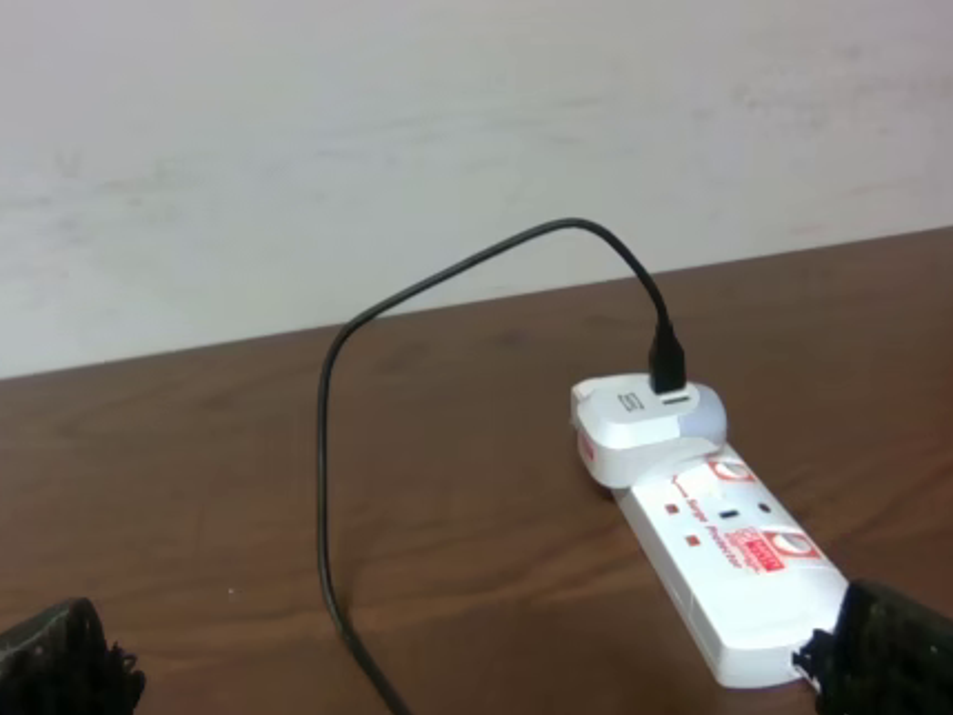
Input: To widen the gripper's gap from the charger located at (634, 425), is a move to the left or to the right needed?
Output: left
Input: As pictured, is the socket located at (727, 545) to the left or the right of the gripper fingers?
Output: right
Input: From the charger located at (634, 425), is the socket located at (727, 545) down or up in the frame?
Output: down
